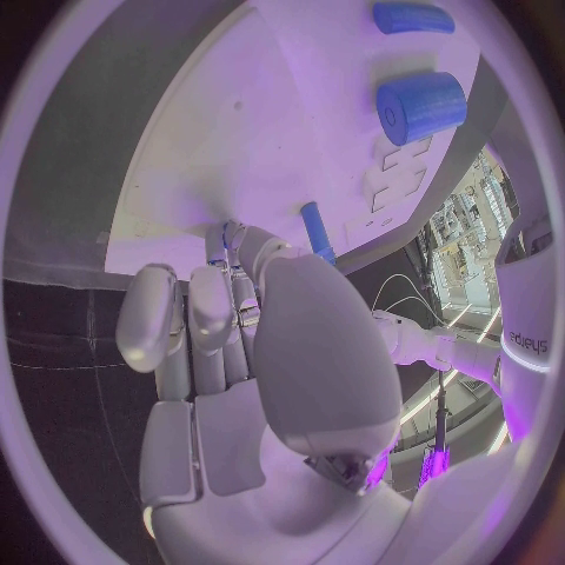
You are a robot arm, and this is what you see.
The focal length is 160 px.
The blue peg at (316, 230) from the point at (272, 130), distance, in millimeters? 76 millimetres
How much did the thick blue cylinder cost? I can't tell its price from here.
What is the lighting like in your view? The scene has a noticeable purple tint.
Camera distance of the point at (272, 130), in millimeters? 80 millimetres
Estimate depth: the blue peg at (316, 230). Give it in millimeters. 134 millimetres
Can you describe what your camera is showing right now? My camera shows a pale robotic hand reaching toward a white surface with blue cylindrical objects on it, with part of a robot and a bright indoor space off to the right.
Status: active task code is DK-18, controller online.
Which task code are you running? DK-18.
